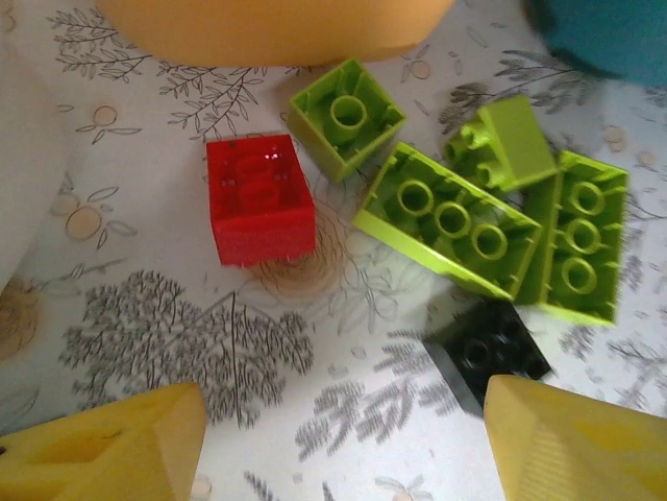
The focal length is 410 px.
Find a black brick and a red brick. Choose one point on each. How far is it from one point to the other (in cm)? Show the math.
Black brick: at (488, 355), depth ~ 14.0 cm
Red brick: at (261, 198), depth ~ 12.7 cm
Difference in the image plane ~ 9.2 cm
Depth difference = 14.0 - 12.7 = 1.3 cm
Distance = sqrt(difference in the image plane**2 + depth difference**2) = sqrt(9.2**2 + 1.3**2) = 9.3 cm
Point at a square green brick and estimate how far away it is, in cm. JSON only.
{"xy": [346, 115], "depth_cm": 15.4}
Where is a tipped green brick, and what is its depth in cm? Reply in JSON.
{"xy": [511, 146], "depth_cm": 14.6}
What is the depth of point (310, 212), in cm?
12.5
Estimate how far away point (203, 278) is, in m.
0.150
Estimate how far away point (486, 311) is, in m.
0.150
